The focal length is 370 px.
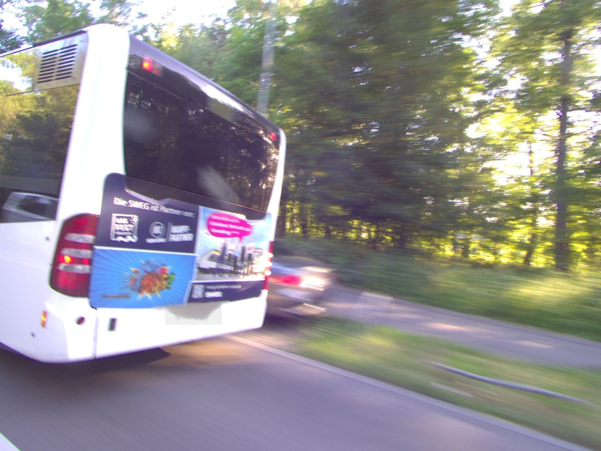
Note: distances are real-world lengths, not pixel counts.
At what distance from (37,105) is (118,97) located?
48.3 inches

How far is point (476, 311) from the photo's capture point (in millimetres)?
8504

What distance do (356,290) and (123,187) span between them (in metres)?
8.23

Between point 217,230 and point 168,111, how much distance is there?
919 mm

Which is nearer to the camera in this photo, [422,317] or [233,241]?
[233,241]

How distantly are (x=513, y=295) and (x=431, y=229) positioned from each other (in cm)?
289

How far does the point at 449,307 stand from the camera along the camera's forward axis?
8.77 m

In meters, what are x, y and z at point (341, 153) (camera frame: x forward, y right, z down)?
(8.83, 0.97, -1.63)

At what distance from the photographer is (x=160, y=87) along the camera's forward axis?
96.0 inches

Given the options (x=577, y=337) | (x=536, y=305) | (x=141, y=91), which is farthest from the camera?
(x=536, y=305)

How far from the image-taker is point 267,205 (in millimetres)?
3599

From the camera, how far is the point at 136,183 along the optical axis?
2360 mm

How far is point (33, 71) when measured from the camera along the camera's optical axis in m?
3.04

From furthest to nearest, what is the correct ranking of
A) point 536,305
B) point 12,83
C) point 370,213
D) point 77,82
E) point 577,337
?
point 370,213, point 536,305, point 577,337, point 12,83, point 77,82

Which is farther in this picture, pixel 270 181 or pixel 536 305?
pixel 536 305

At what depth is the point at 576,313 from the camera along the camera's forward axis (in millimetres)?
7923

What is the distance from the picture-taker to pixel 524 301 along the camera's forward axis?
8.26 metres

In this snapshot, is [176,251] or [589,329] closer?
[176,251]

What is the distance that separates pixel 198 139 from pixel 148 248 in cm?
81

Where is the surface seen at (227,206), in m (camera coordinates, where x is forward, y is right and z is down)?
(3.02, -0.59, -0.15)

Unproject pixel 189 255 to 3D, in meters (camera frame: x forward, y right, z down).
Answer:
(2.70, -0.81, 0.21)

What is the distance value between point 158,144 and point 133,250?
69 cm

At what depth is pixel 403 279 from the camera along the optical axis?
9.68 metres
